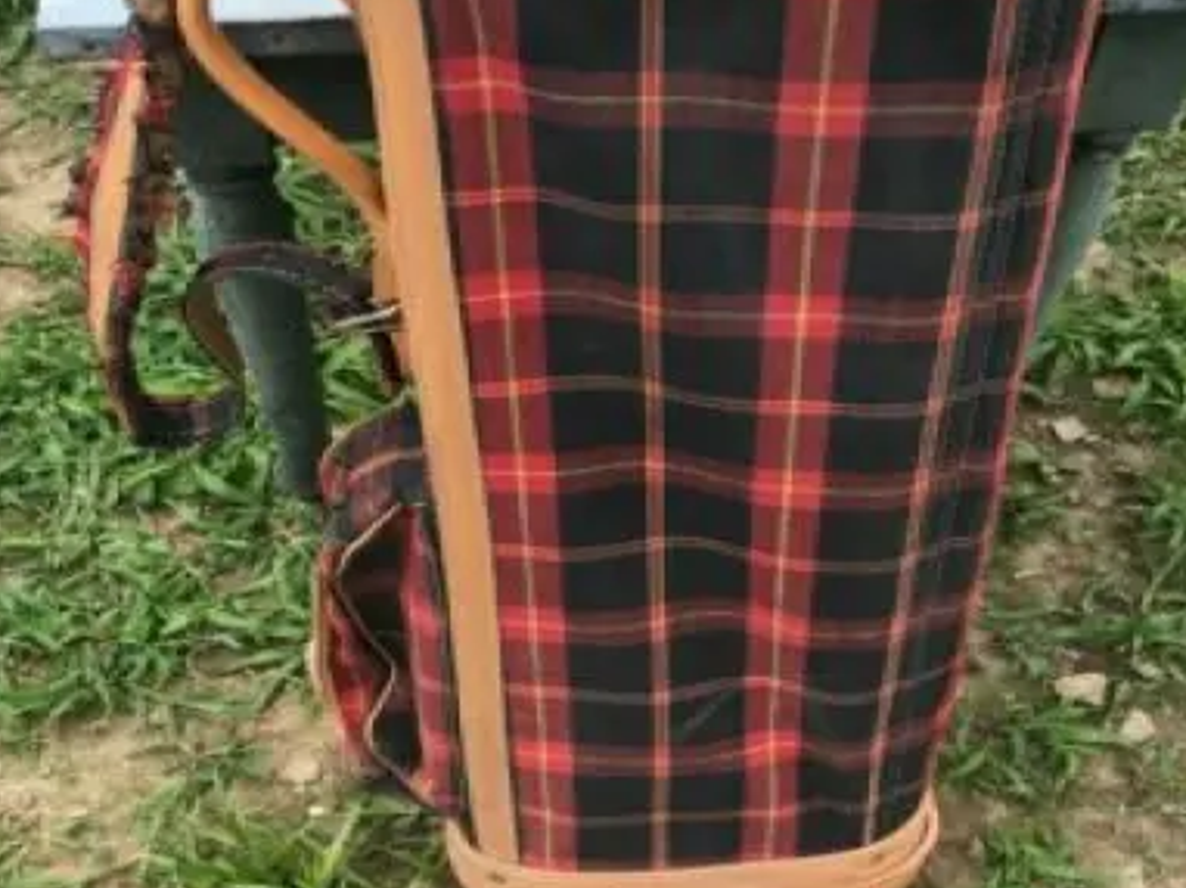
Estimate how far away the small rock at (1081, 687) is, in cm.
177.3
